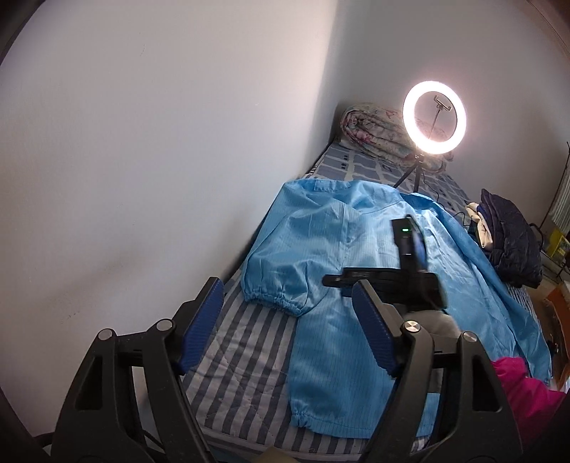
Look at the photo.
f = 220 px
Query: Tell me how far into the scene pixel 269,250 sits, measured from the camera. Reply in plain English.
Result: The range from the camera to pixel 269,250 is 0.40 m.
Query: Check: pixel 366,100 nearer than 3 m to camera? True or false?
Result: True
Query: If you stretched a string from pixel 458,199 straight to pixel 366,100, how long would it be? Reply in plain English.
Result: The real-world distance between pixel 458,199 and pixel 366,100 is approximately 0.92 m.
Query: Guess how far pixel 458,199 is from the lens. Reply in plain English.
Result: Pixel 458,199 sits 1.00 m from the camera.
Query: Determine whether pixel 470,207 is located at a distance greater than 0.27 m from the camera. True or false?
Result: True
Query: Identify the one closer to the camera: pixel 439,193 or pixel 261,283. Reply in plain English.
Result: Weighing pixel 439,193 against pixel 261,283 for camera distance, the nearer is pixel 261,283.
